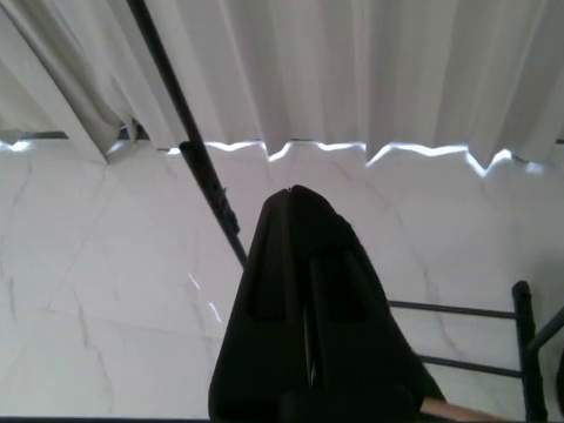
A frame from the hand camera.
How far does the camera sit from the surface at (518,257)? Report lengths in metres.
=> 1.231
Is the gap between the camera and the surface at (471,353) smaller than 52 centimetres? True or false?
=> false
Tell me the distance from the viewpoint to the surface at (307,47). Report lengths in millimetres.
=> 1284
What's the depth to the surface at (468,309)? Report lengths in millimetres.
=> 1152
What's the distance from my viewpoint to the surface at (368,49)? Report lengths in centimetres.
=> 120.9
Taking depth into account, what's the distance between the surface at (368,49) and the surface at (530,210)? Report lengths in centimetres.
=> 76.8
